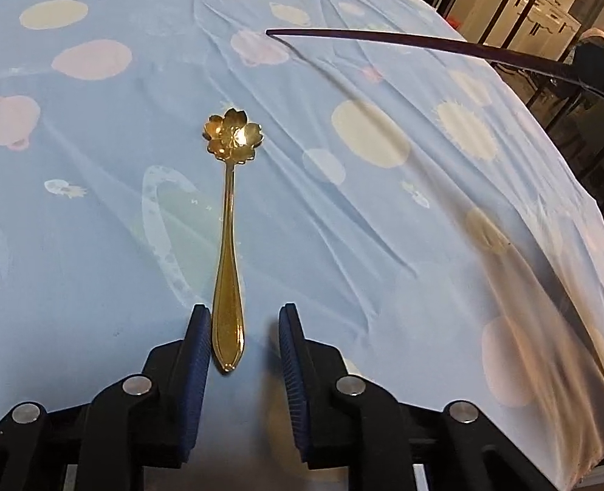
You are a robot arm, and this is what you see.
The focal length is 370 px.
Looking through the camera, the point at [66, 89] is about 15.5 cm away.
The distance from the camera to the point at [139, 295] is 12.2 cm.
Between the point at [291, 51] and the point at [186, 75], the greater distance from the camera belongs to the point at [291, 51].
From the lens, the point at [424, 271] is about 17.2 cm away.
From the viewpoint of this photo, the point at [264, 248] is 14.9 cm away.
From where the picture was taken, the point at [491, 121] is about 29.2 cm away.
